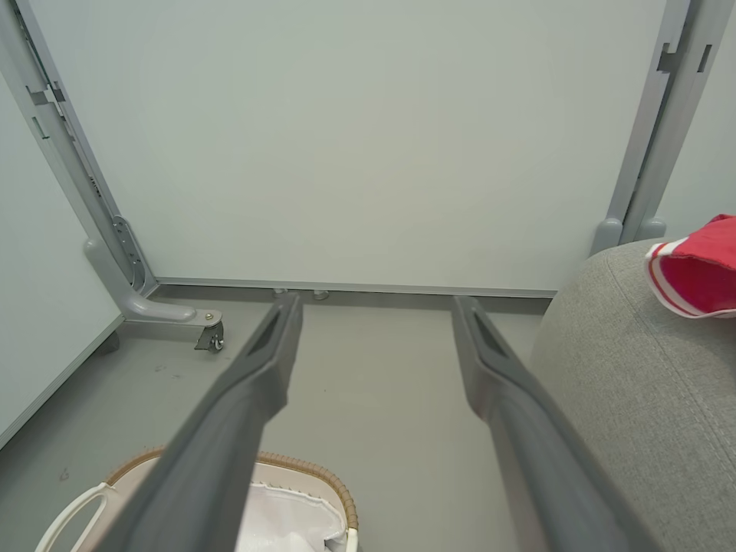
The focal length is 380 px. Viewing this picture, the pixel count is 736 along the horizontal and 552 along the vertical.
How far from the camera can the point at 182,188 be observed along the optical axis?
0.726m

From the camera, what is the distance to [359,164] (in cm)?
64.9

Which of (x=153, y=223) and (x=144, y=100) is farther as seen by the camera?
(x=153, y=223)

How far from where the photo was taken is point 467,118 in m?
0.584

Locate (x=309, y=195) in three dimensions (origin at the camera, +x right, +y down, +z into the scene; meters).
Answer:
(-0.109, -0.149, 0.698)

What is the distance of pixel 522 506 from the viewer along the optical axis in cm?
6.3

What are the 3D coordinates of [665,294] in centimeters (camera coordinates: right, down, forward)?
(22.5, 1.4, 28.2)

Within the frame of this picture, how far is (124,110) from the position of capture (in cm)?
64.9

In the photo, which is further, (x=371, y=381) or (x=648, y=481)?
(x=371, y=381)

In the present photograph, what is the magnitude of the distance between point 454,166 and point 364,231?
20.4cm

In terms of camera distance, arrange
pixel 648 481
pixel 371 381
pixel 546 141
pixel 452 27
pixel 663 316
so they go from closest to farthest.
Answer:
pixel 648 481
pixel 663 316
pixel 452 27
pixel 546 141
pixel 371 381

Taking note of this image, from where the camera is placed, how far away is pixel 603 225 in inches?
25.04

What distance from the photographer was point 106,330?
0.720m

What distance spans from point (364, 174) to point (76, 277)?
0.547m

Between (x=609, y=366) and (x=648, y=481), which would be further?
(x=609, y=366)

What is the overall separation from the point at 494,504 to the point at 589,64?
24.50 inches

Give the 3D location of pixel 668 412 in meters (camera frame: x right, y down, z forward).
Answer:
(0.206, 0.093, 0.253)

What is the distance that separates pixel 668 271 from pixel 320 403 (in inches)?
21.02

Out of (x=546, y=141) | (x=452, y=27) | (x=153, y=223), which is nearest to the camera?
(x=452, y=27)

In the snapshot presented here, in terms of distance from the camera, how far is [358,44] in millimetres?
546

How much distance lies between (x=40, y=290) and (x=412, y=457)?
651mm

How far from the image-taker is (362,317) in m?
0.828

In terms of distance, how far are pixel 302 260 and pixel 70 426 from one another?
1.687ft
